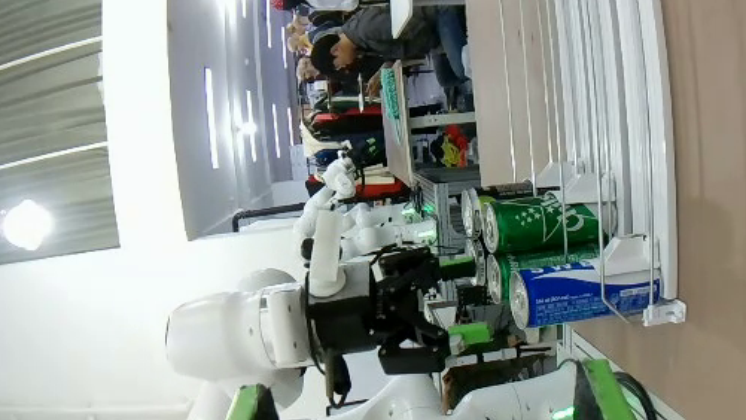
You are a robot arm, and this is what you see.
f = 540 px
The green can at column 518, row 225 is roughly 5.0 centimetres across.
In real life, the green can at column 518, row 225 is about 12.0 centimetres long.
The distance from the green can at column 518, row 225 to the rack at column 582, row 14 is 25.4 centimetres.
